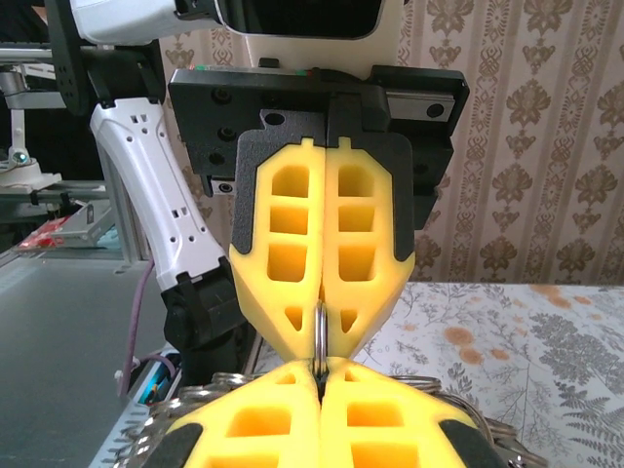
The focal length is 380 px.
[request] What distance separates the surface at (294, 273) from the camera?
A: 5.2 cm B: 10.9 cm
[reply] B
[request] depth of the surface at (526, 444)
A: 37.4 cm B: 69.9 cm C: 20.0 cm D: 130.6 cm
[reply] A
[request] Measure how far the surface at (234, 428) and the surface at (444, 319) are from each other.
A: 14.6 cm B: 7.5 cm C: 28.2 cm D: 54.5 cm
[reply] D
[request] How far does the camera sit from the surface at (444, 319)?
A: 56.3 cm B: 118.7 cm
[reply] A
